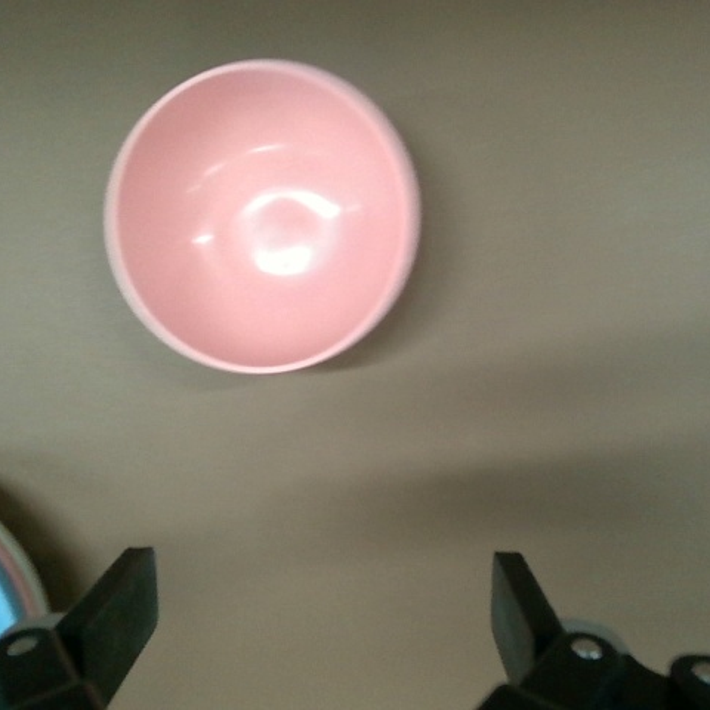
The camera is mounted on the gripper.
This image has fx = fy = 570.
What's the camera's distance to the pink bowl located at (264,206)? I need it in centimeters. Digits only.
29.5
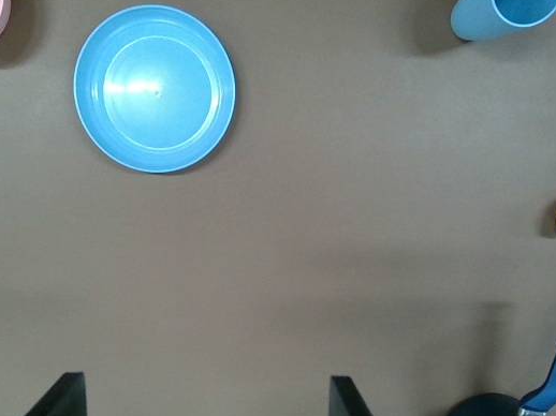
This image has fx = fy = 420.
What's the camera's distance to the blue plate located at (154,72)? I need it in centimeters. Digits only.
52.4
